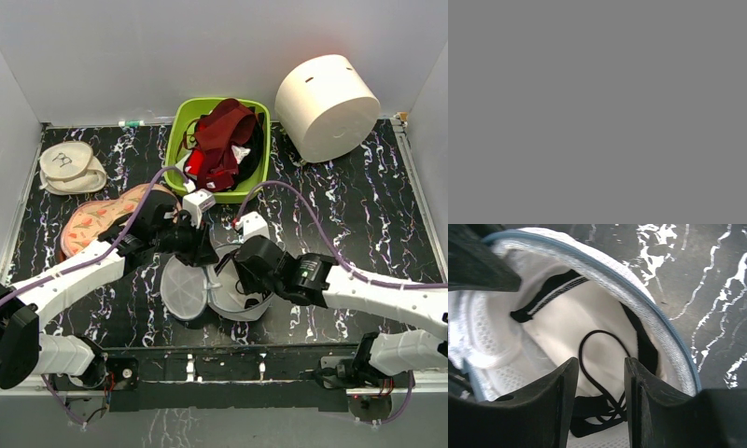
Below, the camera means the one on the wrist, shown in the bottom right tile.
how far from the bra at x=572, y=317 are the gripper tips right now Around 2.8in to the bra at x=572, y=317.
